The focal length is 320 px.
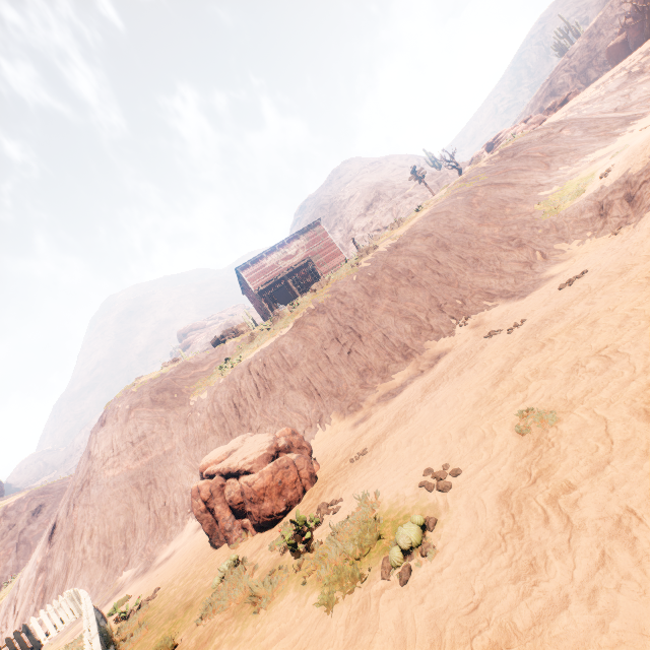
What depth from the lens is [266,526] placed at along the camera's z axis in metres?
7.25

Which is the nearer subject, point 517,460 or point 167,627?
point 517,460

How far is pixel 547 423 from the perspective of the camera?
4.01 meters

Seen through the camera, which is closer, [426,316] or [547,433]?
[547,433]

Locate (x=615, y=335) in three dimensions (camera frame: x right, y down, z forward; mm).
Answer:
(4386, 161, 4898)

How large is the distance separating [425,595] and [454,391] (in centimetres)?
492

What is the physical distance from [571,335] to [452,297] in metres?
7.76

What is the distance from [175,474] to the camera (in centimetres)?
1441

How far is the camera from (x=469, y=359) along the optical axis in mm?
8906

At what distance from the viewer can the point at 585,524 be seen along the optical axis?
262 cm

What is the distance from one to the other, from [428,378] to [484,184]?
13.7 metres

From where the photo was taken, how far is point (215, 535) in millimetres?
8383

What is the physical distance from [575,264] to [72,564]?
23.5 m

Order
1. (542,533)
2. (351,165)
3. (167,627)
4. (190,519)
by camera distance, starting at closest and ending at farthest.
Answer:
(542,533) → (167,627) → (190,519) → (351,165)

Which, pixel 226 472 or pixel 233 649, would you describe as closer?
pixel 233 649

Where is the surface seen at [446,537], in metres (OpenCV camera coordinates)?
(1.31, 2.30, 3.51)

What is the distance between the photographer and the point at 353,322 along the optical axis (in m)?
14.5

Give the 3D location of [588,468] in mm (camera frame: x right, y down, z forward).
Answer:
(2523, 1376, 3111)

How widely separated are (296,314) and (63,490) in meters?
40.1

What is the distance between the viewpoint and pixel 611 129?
16.9 meters

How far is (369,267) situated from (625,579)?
15.2 meters

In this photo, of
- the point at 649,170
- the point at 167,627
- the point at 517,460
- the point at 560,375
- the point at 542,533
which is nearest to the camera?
the point at 542,533

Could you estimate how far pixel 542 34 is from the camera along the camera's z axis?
246ft
